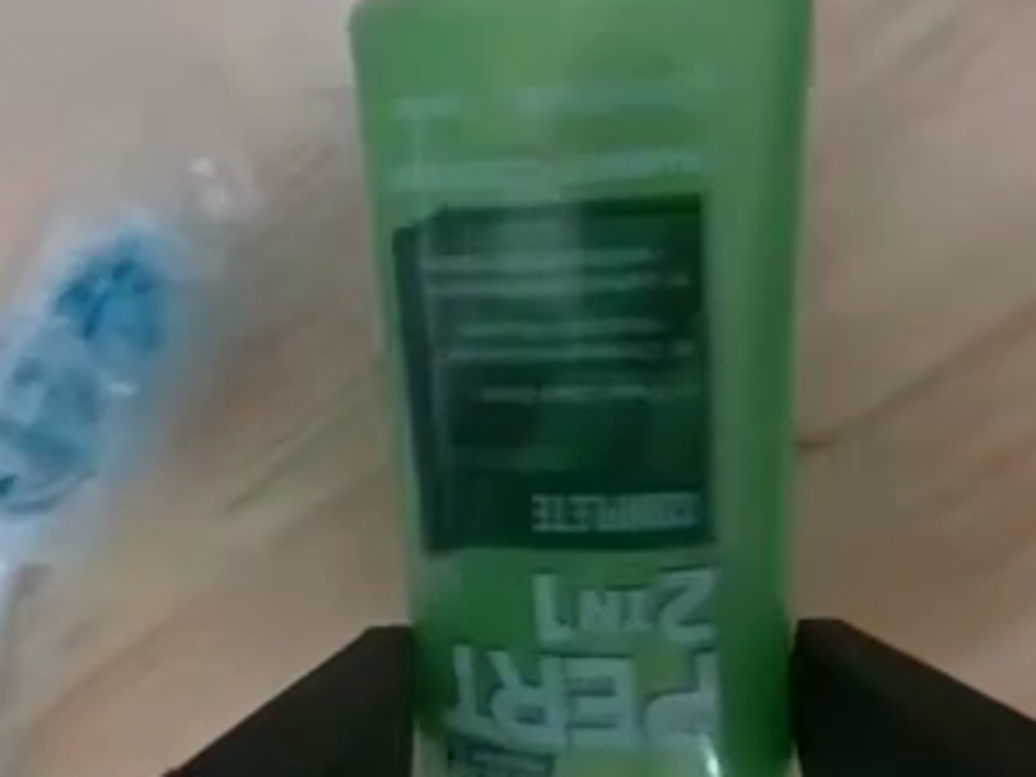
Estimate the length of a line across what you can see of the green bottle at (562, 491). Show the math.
Actual size ≈ 3.2 cm
Endpoints: (407, 491), (789, 491)
Apparent size = 789 − 407 = 382 px
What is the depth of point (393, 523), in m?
0.125
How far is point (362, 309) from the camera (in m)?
0.118
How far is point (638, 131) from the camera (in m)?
0.081
